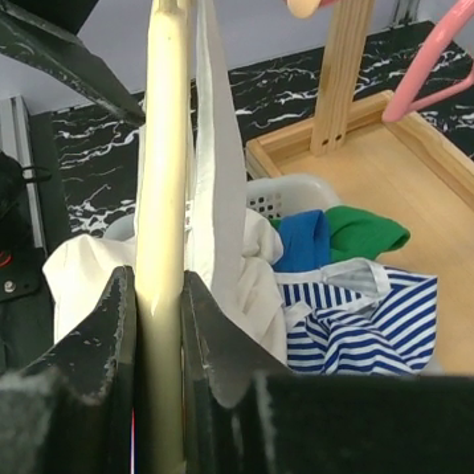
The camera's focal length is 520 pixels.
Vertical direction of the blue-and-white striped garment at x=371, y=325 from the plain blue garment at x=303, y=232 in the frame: down
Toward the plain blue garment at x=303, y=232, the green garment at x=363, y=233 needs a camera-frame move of 56 mm left, 1 mm up and 16 mm forward.
